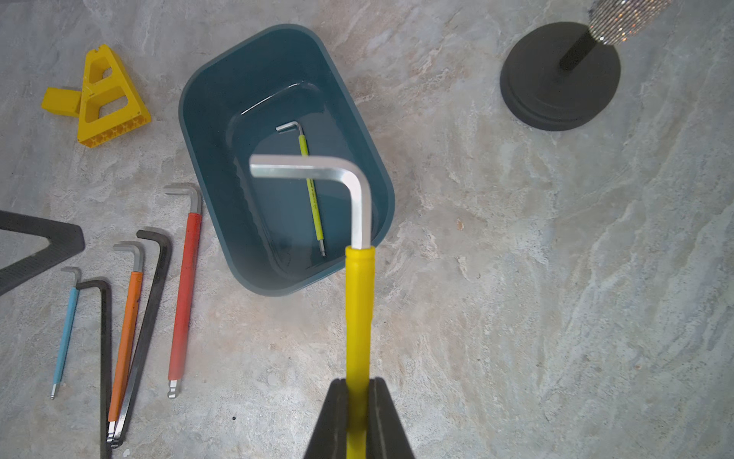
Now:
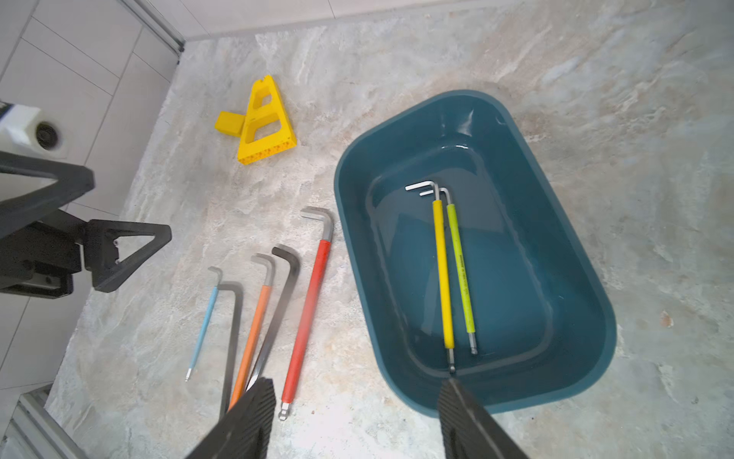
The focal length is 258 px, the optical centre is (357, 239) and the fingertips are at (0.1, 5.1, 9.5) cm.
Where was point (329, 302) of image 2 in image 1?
[207, 273]
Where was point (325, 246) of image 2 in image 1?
[195, 219]
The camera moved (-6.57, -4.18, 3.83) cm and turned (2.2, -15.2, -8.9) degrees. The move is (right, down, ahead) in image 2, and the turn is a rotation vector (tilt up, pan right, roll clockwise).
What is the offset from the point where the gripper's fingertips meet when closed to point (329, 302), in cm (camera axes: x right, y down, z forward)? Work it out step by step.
Match in image 1: (207, 273)
Lens distortion: small
With the camera's turn undone = (207, 273) rotated by (-2.2, 15.2, 8.9) degrees = (284, 263)
Disparity in x = 284 - 329 = -45 px
Pixels from centre = 284 - 357 = -73 px
Depth = (focal length × move right - pixels from centre × move ahead) / disparity = (258 × (-6.57) - (-73) × 3.83) / (-45) = (-1695.06 - (-279.59)) / (-45) = -1415.47 / (-45) = 31.5 cm
Right of the camera ≈ -3.5 cm
Down from the camera ≈ 7.2 cm
Offset = (right, down, depth) - fingertips = (-3.5, 7.2, 31.5) - (0.1, 5.1, 9.5) = (-3.6, 2.1, 22.0) cm
Would the fingertips close on that exact spot? no
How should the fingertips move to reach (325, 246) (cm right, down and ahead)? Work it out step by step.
Match in image 1: (195, 219)
Lens distortion: small
With the camera's turn undone = (195, 219) rotated by (-2.2, 15.2, 8.9) degrees = (282, 214)
Disparity in x = 282 - 325 = -43 px
Pixels from centre = 282 - 357 = -75 px
Depth = (focal length × move right - pixels from centre × move ahead) / disparity = (258 × (-6.57) - (-75) × 3.83) / (-43) = (-1695.06 - (-287.25)) / (-43) = -1407.81 / (-43) = 32.7 cm
Right of the camera = (x - centre x) × depth / focal length = (325 - 357) × 32.7 / 258 = -4.1 cm
Down from the camera = (y - centre y) × depth / focal length = (246 - 239) × 32.7 / 258 = 0.9 cm
Offset = (right, down, depth) - fingertips = (-4.1, 0.9, 32.7) - (0.1, 5.1, 9.5) = (-4.2, -4.2, 23.2) cm
Would the fingertips close on that exact spot? no
